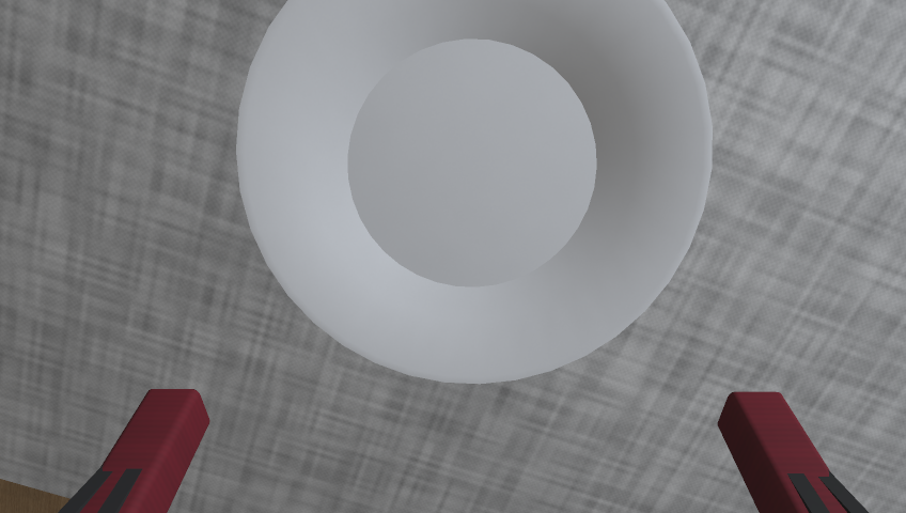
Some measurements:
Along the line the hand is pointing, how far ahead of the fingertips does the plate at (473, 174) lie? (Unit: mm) 125
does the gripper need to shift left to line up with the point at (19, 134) Yes.
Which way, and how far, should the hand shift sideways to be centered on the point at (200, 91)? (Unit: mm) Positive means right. -97
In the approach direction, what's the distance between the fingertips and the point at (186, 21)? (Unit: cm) 14.3
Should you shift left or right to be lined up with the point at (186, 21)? left
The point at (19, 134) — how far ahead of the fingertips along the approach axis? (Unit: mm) 135
